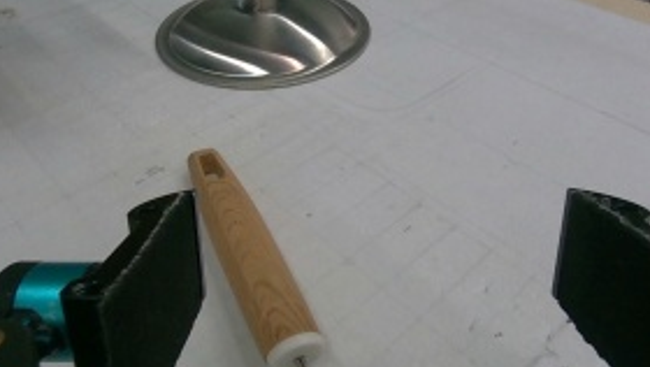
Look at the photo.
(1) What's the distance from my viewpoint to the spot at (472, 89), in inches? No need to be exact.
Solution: 12
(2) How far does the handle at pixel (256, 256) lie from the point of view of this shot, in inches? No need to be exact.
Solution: 7
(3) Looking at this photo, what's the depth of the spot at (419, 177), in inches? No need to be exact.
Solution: 10
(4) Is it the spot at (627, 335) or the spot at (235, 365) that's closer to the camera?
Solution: spot at (627, 335)
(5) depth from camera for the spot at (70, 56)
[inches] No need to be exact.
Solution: 13
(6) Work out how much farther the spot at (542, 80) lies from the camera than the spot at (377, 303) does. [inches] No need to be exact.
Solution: 5
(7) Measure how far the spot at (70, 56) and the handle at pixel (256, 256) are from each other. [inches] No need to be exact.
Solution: 9
